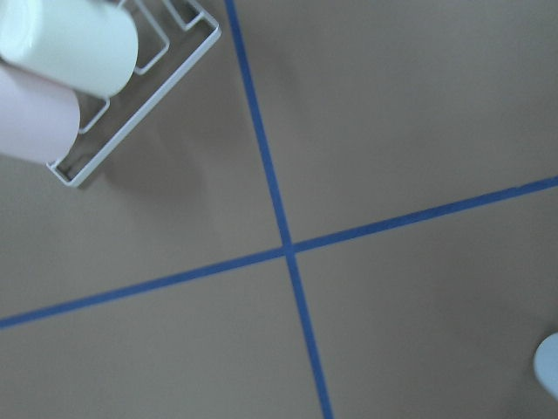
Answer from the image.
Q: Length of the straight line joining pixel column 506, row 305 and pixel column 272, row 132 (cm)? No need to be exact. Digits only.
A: 29
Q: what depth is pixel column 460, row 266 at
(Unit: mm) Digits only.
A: 398
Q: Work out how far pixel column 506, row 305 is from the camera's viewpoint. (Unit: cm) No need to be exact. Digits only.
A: 39
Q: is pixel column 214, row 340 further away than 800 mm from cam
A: No.
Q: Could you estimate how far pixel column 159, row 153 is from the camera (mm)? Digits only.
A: 430
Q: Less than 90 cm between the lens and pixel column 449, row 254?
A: Yes.
